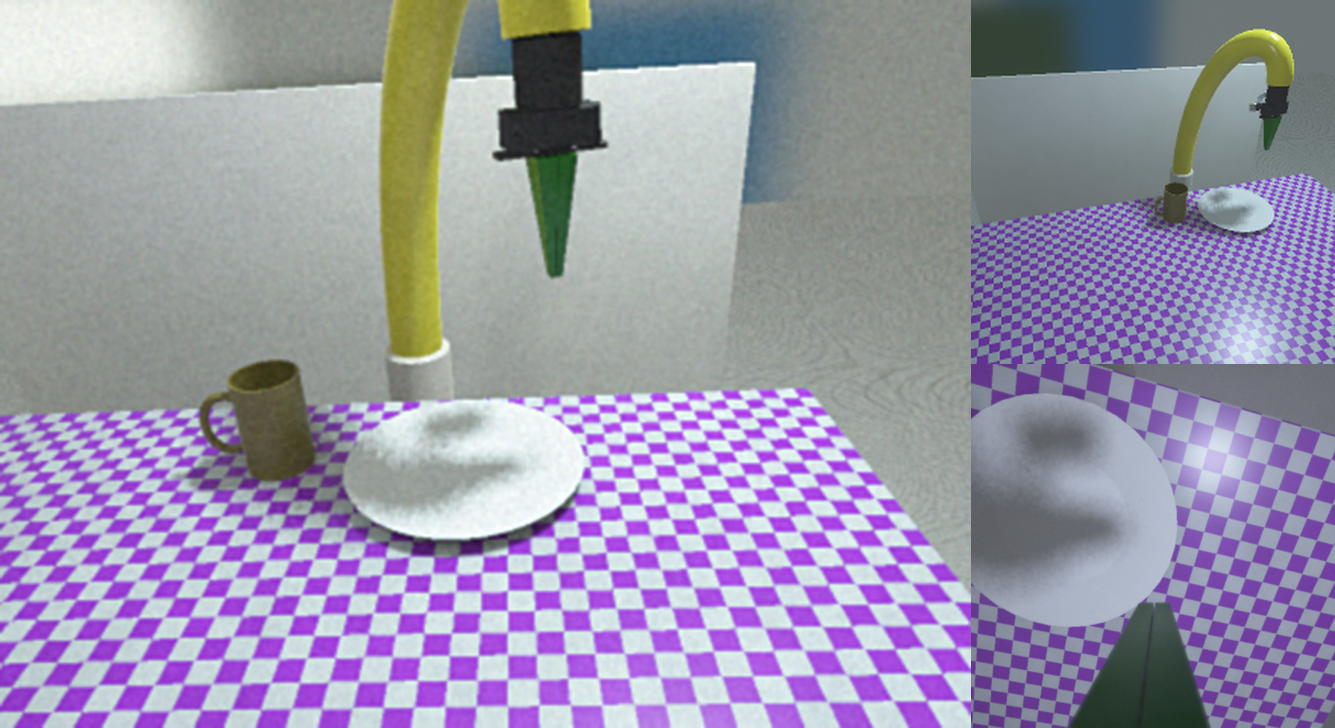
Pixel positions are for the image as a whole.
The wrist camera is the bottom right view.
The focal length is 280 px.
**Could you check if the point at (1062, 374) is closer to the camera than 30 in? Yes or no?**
Yes.

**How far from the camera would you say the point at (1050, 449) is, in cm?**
28.4 cm.

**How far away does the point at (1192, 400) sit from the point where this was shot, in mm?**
271 mm.

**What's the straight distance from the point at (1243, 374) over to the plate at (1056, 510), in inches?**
42.0 in.

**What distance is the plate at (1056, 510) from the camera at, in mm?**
304 mm.

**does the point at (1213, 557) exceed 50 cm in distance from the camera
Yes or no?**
No.

